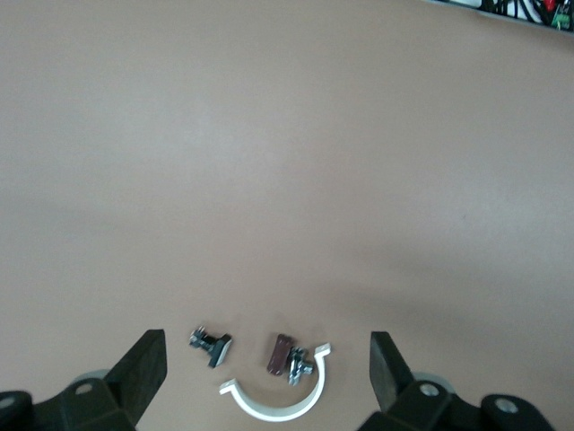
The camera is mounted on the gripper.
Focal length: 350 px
Prompt: How far does the spot at (16,172) lie from the point of view of this shot (cm)?
Response: That's 58.4 cm.

Prompt: How far apart, point to point, are the spot at (339,394) and the white curved strip at (276,416) (cm)?
Response: That's roughly 11.2 cm.

Prompt: What is the depth value of the white curved strip at (276,416) (cm)?
Response: 58.1 cm, roughly.

Prompt: Can you estimate how far the spot at (16,172) is from the spot at (28,15) (cm)?
Response: I get 25.6 cm.

Prompt: How far does the camera sit from the spot at (75,129) (cm)?
Response: 57.4 cm, roughly.

Prompt: Let me know the depth of the spot at (339,394). I need it in cm.
Response: 59.1 cm or so.

Prompt: Along the viewing direction, how far away is the spot at (543,22) (cm)?
Response: It's roughly 50.7 cm from the lens.

Prompt: Measure how far the spot at (75,129) and the spot at (395,106) are from each other. I need it in cm.
Response: 52.6 cm

